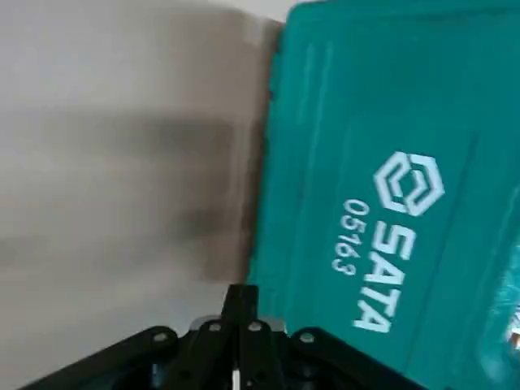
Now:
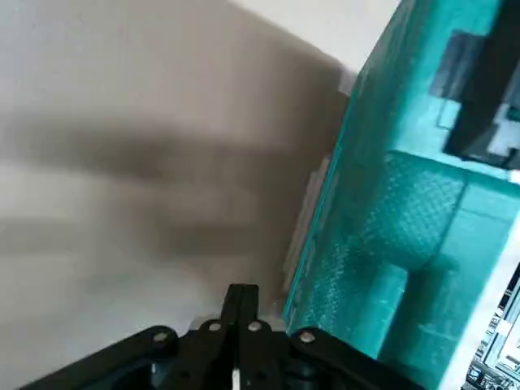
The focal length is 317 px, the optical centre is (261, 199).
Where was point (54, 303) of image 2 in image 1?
out of view
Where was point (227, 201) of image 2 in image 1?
[131, 181]
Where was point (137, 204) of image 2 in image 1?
[16, 201]
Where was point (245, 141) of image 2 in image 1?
[134, 114]
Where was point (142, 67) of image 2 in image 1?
out of view
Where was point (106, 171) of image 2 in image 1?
out of view
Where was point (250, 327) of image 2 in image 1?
on the gripper
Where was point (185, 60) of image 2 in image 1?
[22, 30]
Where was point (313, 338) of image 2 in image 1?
on the gripper
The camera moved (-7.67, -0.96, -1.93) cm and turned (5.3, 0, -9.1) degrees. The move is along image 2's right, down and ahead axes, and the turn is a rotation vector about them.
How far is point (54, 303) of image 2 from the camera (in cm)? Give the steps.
In image 1: out of view, so can't triangulate
Estimated depth ~ 22.3 cm
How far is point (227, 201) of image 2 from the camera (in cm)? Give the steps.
In image 1: (131, 181)
Lens distortion: small
Corrected for the turn = (131, 181) rotated by (-5.3, 0, 9.1) degrees = (134, 190)
Parallax in x = 134 - 227 = -93 px
Pixels from centre = 134 - 261 = -127 px
Depth = (focal length * move right - pixels from centre * move ahead) / parallax = (317 * (-7.67) - (-127) * (-1.93)) / (-93) = (-2431.39 - 245.11) / (-93) = -2676.5 / (-93) = 28.8 cm
